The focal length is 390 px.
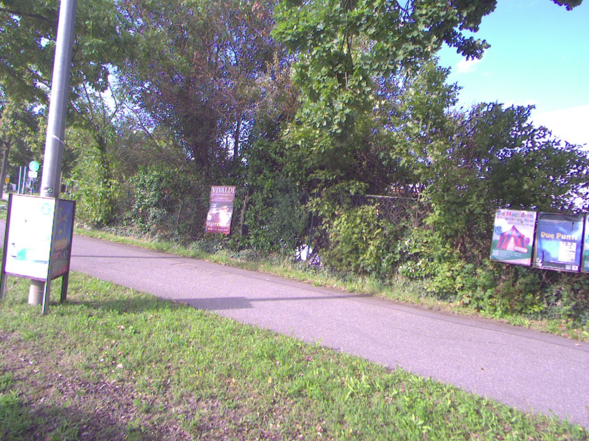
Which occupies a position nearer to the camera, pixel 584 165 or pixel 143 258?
pixel 584 165

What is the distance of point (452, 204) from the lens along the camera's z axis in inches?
275

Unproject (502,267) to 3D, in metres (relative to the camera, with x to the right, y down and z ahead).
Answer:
(3.75, 0.81, 7.01)

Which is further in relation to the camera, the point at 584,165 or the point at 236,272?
the point at 236,272

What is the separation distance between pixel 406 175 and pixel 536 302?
325cm

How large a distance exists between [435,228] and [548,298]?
7.33 ft

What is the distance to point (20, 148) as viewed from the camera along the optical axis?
1185 inches

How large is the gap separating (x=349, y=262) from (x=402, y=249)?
1054 mm

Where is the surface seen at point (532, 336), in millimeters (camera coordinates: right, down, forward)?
(3318, 1558, 5402)

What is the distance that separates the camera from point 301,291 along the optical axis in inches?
276

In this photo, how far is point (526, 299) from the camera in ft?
20.6

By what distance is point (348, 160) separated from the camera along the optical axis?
26.8ft

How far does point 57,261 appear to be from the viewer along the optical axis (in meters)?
4.55

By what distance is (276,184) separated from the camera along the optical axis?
9361 mm

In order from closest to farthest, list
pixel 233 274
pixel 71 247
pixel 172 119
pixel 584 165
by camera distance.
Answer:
pixel 71 247, pixel 584 165, pixel 233 274, pixel 172 119

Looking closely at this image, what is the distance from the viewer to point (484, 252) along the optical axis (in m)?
7.61

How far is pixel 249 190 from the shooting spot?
32.6ft

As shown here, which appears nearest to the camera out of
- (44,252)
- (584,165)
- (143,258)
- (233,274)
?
(44,252)

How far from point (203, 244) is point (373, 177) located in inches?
181

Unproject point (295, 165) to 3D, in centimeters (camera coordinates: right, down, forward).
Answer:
(1, -121, 896)

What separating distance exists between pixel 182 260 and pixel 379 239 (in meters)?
4.65

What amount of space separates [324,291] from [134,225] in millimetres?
7194

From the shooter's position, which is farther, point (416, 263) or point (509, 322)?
point (416, 263)
